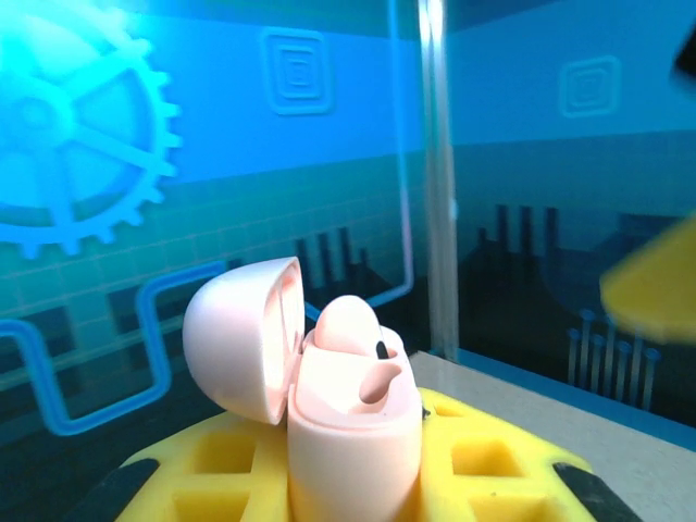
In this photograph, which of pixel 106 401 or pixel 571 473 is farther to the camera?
pixel 106 401

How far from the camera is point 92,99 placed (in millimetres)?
450

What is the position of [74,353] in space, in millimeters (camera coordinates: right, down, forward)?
(-305, 104, 468)

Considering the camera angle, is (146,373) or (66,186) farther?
(146,373)

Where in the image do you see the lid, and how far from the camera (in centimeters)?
(238, 337), 6.3 centimeters

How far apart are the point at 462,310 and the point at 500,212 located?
22.4 cm

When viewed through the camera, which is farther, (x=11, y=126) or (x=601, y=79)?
(x=601, y=79)

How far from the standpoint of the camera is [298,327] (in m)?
0.084

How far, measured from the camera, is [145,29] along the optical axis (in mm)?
473

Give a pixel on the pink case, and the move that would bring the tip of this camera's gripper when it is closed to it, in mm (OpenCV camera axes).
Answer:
(353, 446), offset (0, -10, -37)

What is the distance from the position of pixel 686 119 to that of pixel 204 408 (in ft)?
2.381

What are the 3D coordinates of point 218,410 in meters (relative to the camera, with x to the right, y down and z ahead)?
(-0.183, 0.211, 0.593)

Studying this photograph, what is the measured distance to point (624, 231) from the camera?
60.2cm

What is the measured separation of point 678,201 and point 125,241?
27.33 inches

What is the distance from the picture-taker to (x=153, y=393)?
53.1 centimetres

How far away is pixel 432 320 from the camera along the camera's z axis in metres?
0.881

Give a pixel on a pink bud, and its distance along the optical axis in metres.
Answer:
(350,326), 0.078 metres

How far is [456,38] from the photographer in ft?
2.368

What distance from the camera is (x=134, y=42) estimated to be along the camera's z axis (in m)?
0.467

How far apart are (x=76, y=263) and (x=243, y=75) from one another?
309mm
